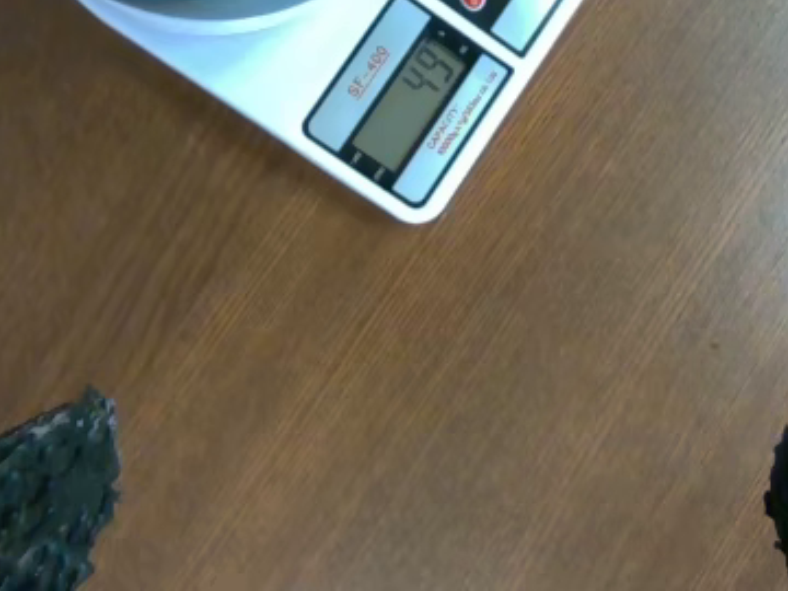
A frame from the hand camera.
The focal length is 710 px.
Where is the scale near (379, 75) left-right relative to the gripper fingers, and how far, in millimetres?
30 mm left
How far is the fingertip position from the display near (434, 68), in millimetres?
~203 mm
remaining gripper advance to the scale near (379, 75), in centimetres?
~19.8 cm
